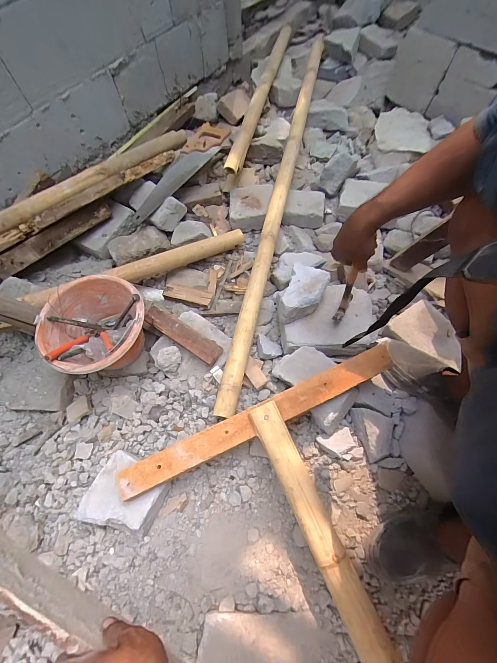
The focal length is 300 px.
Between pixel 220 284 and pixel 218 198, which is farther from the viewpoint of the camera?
pixel 218 198

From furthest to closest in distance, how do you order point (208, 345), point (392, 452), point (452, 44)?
point (452, 44)
point (208, 345)
point (392, 452)

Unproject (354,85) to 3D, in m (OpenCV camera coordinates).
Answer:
(0.466, -1.082, 1.330)

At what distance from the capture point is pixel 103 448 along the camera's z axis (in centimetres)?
74.9

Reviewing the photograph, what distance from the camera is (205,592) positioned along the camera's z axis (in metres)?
0.583

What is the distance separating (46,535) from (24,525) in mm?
52

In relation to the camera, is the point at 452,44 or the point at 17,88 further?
the point at 452,44

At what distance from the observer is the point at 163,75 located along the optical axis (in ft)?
4.038

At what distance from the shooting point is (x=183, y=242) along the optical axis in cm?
104.4

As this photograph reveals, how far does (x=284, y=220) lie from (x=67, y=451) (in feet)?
3.080

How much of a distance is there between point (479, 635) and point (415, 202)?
525 millimetres

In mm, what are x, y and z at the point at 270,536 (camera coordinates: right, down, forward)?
(45, 421, 621)

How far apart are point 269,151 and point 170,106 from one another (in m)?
0.452

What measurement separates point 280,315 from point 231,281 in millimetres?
290

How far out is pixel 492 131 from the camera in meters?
0.375

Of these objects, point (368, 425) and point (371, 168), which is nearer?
point (368, 425)

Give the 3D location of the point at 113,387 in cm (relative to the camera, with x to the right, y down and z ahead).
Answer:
(-38.6, 16.1, 86.4)

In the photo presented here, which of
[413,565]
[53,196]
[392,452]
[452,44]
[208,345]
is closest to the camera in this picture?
[413,565]

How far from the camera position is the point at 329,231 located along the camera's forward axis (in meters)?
1.032

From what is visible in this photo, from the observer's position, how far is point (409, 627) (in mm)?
575

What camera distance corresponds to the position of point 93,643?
36.3 cm

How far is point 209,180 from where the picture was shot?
45.02 inches

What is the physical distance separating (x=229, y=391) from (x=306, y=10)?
6.725ft
